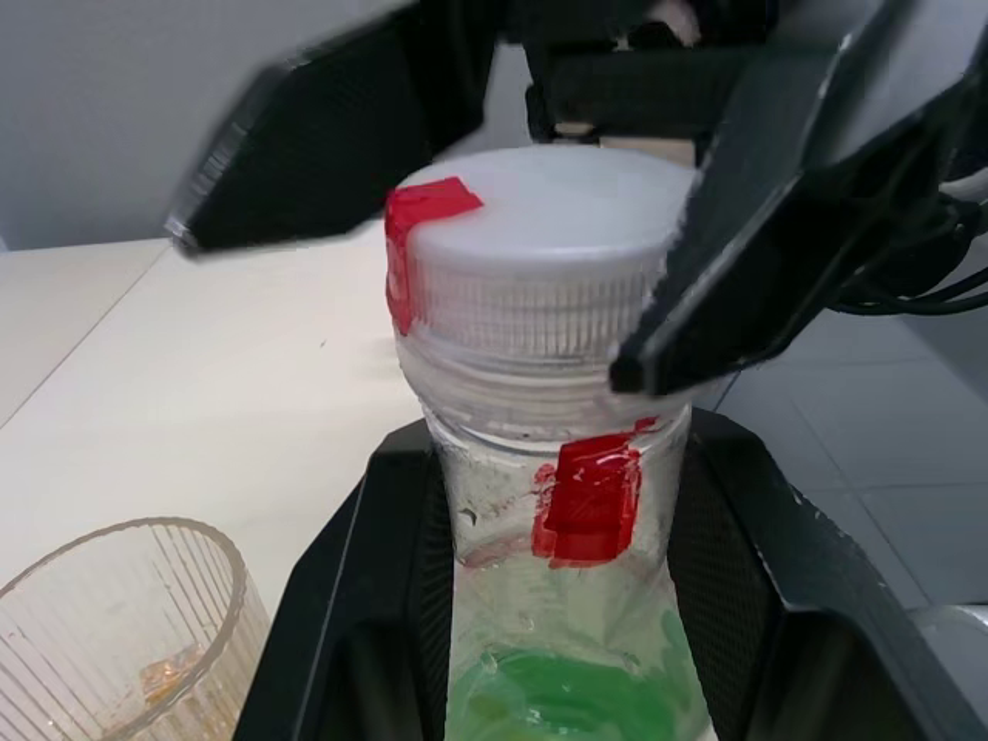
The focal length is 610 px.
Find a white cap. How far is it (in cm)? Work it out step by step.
Position in the image: (541, 277)
Endpoints: (412, 261), (665, 253)
Apparent size = sqrt((665 - 412)^2 + (261 - 253)^2) = 253 px
Physical size ≈ 2.4 cm
Depth = focal length * physical size / apparent size = 610 * 2.4 / 253 = 5.8 cm
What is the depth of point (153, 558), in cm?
17.7
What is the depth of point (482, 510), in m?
0.073
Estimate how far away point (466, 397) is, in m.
0.063
